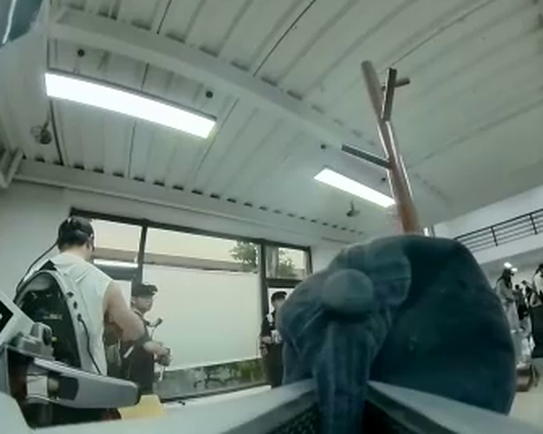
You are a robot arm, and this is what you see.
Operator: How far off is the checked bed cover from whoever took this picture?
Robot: This photo doesn't show any checked bed cover.
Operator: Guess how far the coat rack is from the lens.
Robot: 0.4 m.
